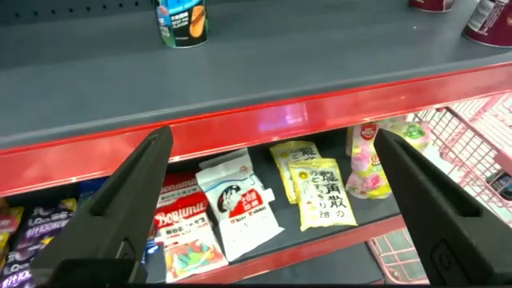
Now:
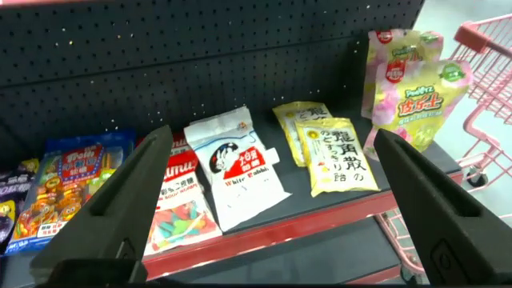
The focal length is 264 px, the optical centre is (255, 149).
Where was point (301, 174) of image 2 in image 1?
[292, 210]
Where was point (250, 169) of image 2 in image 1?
[251, 208]
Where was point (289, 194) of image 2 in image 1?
[282, 229]
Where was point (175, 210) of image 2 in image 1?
[190, 244]
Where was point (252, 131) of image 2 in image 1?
[252, 174]
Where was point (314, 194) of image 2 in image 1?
[302, 229]
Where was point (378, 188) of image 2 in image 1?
[356, 223]
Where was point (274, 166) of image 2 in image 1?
[270, 203]
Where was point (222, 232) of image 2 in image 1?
[228, 262]
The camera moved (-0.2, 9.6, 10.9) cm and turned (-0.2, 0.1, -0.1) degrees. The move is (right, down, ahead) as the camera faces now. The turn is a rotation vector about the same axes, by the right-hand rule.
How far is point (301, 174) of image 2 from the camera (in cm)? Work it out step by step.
In image 1: (292, 210)
Lens distortion: small
With the camera's turn undone = (292, 210) rotated by (0.2, -0.1, 0.1) degrees = (291, 209)
Parallax in y = 209 − 174 = 35 px
Pixels from centre = 209 − 149 = 60 px
Depth = (focal length × move down − pixels from centre × move ahead) / parallax = (264 × 9.6 − 60 × 10.9) / 35 = (2534.4 − 654) / 35 = 1880.4 / 35 = 53.7 cm
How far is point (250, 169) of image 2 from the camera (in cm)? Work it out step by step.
In image 1: (251, 208)
Lens distortion: small
With the camera's turn undone = (251, 208) rotated by (0.2, -0.1, 0.1) degrees = (250, 207)
Parallax in y = 207 − 169 = 38 px
Pixels from centre = 207 − 149 = 58 px
Depth = (focal length × move down − pixels from centre × move ahead) / parallax = (264 × 9.6 − 58 × 10.9) / 38 = (2534.4 − 632.2) / 38 = 1902.2 / 38 = 50.1 cm
